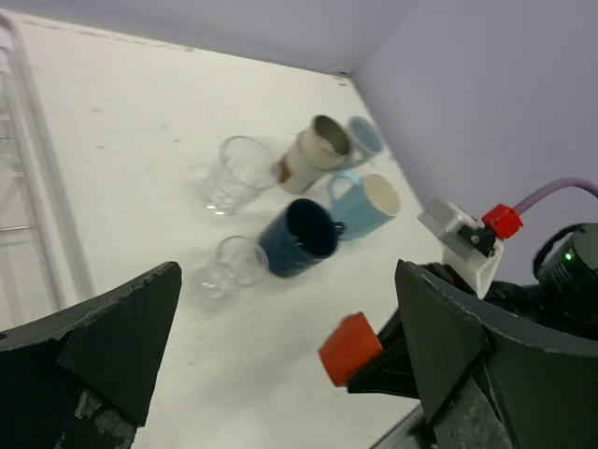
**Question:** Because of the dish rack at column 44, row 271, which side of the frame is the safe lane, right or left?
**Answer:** Right

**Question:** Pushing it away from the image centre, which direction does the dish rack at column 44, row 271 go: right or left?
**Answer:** Left

